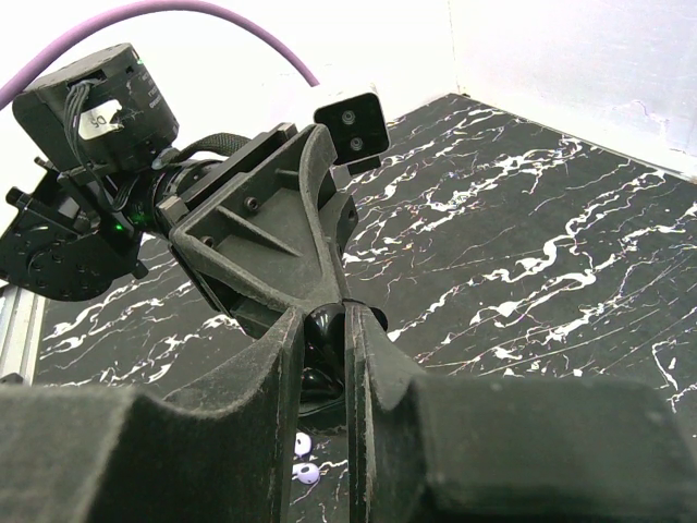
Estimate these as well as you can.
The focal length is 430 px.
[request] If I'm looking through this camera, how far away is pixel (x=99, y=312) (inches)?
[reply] 21.0
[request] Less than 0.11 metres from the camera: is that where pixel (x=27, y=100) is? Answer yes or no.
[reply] No.
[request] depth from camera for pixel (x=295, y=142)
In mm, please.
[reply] 219
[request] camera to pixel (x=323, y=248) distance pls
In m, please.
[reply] 0.177
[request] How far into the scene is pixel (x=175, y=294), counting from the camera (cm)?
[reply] 51.8
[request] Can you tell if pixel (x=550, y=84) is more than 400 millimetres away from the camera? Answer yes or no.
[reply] Yes.
